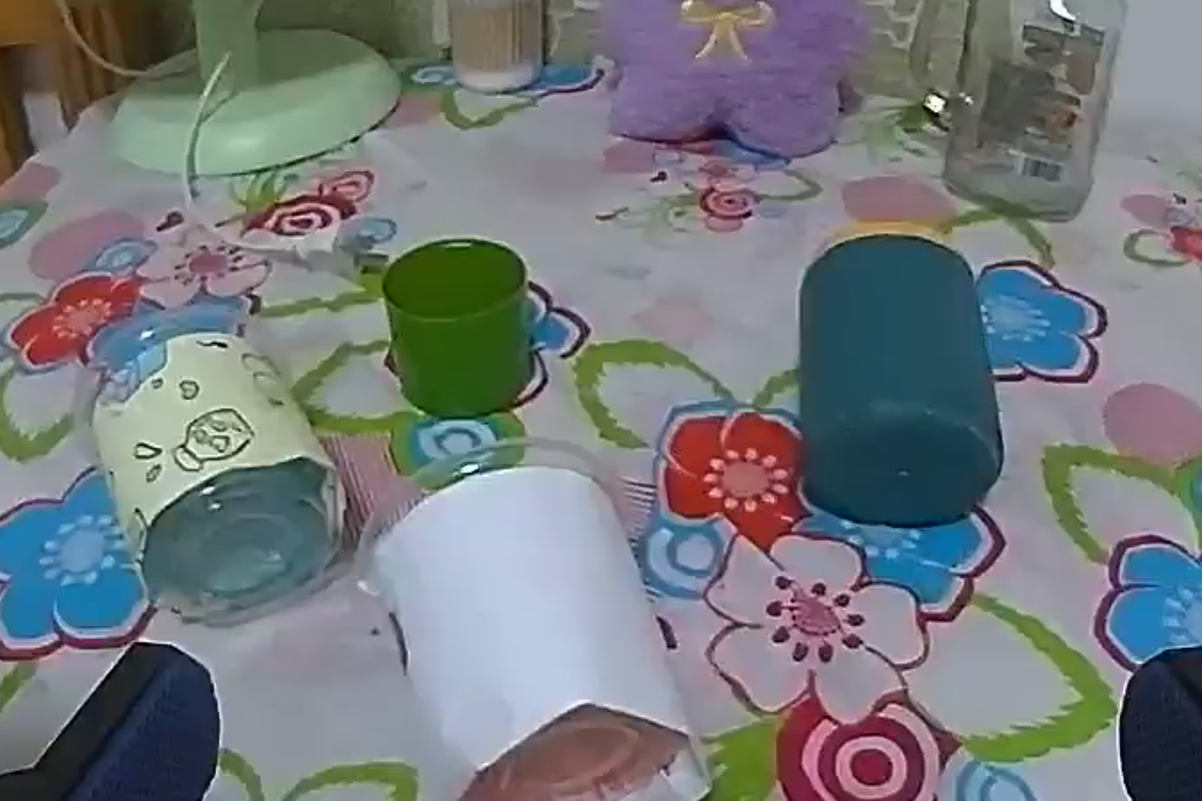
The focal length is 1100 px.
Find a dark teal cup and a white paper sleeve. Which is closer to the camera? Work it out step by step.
Dark teal cup: pixel (890, 388), depth ≈ 33.4 cm
White paper sleeve: pixel (537, 646), depth ≈ 23.2 cm
Depths: 23.2 < 33.4
Answer: white paper sleeve
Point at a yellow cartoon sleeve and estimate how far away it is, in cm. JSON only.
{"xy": [213, 477], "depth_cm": 27.9}
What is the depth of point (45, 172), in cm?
55.1
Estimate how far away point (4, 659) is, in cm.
28.9
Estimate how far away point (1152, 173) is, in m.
0.581
